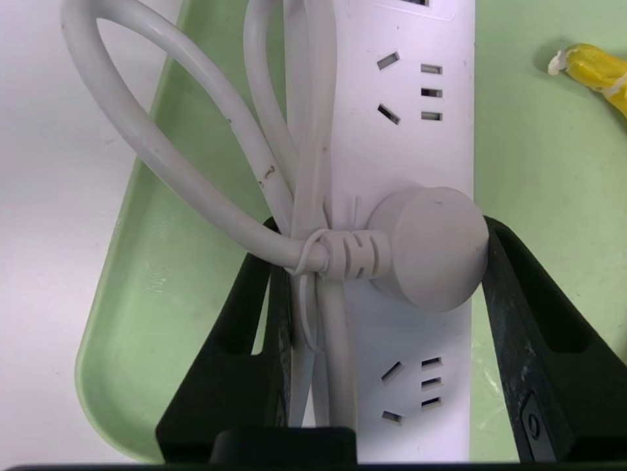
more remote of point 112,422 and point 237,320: point 112,422
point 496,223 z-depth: 14.6 cm
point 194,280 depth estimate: 17.6 cm
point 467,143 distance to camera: 14.8 cm
